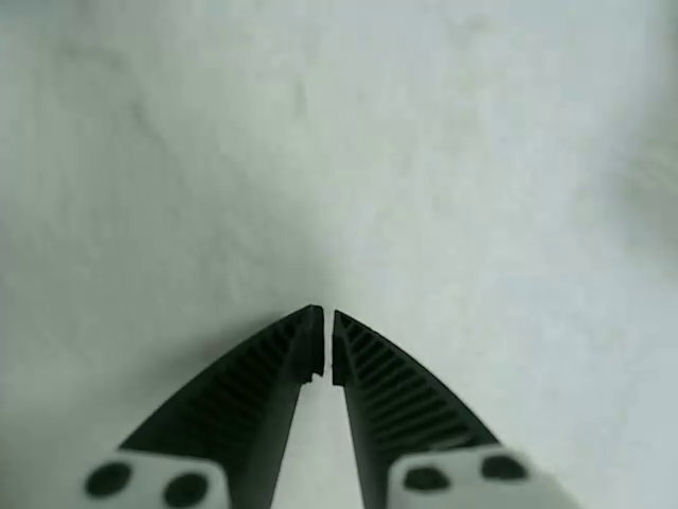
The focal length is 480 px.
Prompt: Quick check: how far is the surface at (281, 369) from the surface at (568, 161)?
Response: 0.102 m

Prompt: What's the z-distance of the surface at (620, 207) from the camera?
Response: 0.144 m

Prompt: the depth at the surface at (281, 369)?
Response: 0.106 m

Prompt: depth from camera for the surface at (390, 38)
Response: 0.136 m

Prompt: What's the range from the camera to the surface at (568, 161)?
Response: 0.142 m

